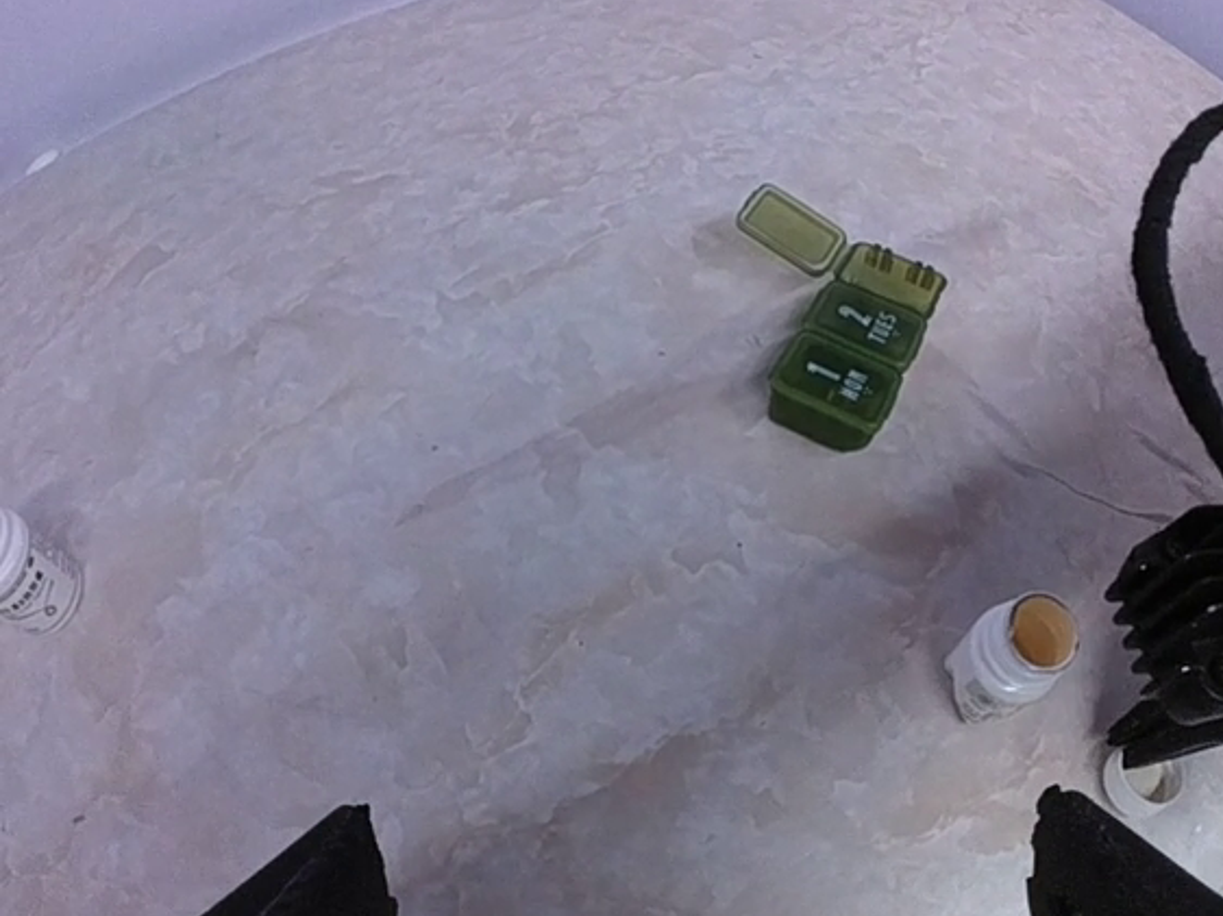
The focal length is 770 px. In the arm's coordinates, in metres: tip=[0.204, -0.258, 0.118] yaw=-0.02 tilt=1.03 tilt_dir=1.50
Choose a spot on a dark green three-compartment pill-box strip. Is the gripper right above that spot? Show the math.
Dark green three-compartment pill-box strip: at (834, 384)
Where the gripper would land: (676, 883)
Offset right in the picture ≈ 0.052 m
Offset up in the picture ≈ 0.151 m
Picture right, in the arm's axes = (cos(yaw), sin(yaw)) = (cos(-0.02), sin(-0.02)) = (1.000, -0.020)
Picture up, in the arm's axes = (-sin(yaw), cos(yaw)) = (0.020, 1.000)
Move = offset right × picture right + offset up × picture up = 0.052 × (1.000, -0.020) + 0.151 × (0.020, 1.000) = (0.055, 0.150) m
Target = tip + move = (0.204, -0.258) + (0.055, 0.150) = (0.259, -0.108) m
Length of the move = √(0.055² + 0.150²) = 0.160 m
Lined up (within 0.02 m)? 0.160 ≥ 0.02, so no
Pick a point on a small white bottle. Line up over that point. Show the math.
Small white bottle: at (1017, 649)
Where the gripper would land: (676, 883)
Offset right in the picture ≈ 0.085 m
Offset up in the picture ≈ 0.050 m
Picture right, in the arm's axes = (cos(yaw), sin(yaw)) = (cos(-0.02), sin(-0.02)) = (1.000, -0.020)
Picture up, in the arm's axes = (-sin(yaw), cos(yaw)) = (0.020, 1.000)
Move = offset right × picture right + offset up × picture up = 0.085 × (1.000, -0.020) + 0.050 × (0.020, 1.000) = (0.086, 0.048) m
Target = tip + move = (0.204, -0.258) + (0.086, 0.048) = (0.290, -0.210) m
Length of the move = √(0.086² + 0.048²) = 0.098 m
Lined up to begin with (within 0.02 m)? 0.098 ≥ 0.02, so no
